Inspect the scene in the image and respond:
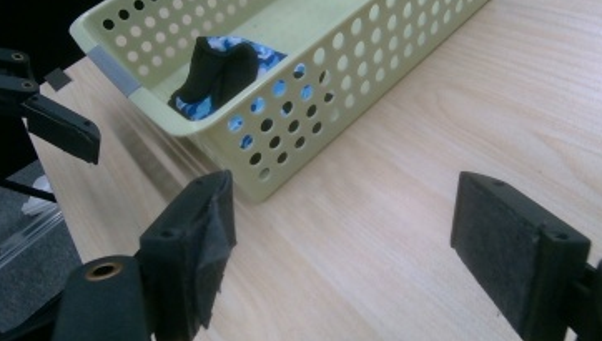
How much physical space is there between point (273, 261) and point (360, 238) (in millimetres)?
52

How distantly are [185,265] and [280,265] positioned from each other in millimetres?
144

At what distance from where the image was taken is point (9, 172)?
4.160 ft

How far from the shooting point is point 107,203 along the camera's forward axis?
0.911ft

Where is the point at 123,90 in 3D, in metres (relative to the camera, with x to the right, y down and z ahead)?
(-0.100, -0.045, 0.207)

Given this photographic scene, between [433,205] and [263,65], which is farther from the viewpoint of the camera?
[263,65]

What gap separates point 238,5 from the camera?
0.364 m

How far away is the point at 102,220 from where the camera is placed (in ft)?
0.883

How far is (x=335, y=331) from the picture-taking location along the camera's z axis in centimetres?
17.9

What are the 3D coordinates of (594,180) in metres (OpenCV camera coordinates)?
(0.155, 0.005, 0.186)

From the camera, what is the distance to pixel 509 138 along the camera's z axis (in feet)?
0.702

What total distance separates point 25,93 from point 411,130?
222 millimetres

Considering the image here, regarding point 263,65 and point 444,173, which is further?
point 263,65

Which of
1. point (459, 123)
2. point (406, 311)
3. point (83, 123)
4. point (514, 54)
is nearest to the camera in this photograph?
point (406, 311)

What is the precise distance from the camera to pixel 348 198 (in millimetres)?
221

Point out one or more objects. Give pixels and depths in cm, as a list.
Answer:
- basket [358, 52]: 22.1 cm

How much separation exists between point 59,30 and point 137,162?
0.816 metres

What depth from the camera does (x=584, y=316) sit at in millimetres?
64
